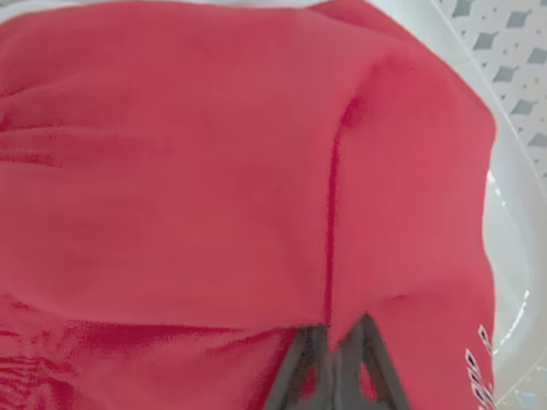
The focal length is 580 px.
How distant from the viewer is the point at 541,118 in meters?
0.164

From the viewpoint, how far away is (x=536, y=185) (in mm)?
173

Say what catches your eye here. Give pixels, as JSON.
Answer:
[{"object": "red clothing", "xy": [138, 211]}]

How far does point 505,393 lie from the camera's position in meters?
0.170

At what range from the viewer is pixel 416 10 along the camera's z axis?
0.569 ft
